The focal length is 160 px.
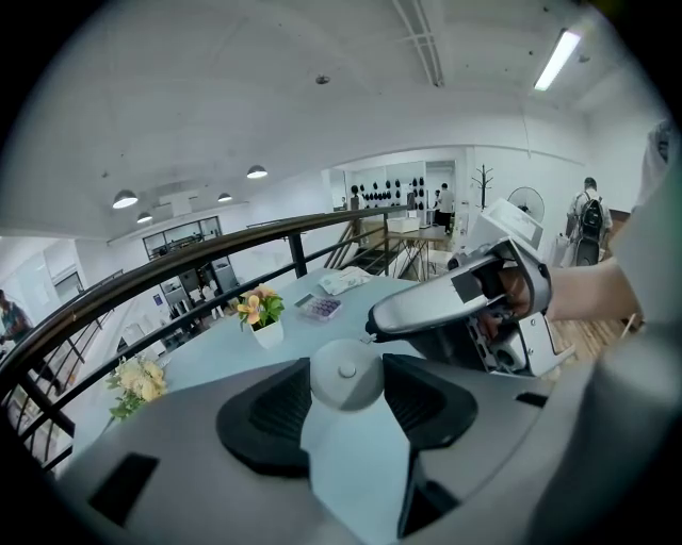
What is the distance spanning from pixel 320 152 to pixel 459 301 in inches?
172.60

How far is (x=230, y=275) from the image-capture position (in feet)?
18.421

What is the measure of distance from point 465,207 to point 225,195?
725.0 cm

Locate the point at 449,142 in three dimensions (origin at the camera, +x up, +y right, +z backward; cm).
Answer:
(238.3, 186.2, -204.5)

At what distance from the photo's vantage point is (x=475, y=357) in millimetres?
121

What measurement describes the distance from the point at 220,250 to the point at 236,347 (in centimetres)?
36.8

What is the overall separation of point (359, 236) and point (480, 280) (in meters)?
1.349

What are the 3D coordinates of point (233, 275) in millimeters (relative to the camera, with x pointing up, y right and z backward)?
(48, -4376, -5698)

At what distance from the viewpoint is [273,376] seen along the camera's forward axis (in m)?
0.067

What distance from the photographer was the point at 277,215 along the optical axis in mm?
5119

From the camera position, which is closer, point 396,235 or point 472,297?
point 472,297

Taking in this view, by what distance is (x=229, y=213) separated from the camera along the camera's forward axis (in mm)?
5325

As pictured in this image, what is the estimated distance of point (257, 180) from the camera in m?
4.470

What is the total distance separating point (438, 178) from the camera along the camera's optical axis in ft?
12.506

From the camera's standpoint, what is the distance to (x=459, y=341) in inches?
5.02

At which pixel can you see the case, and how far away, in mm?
(344,390), 83 mm
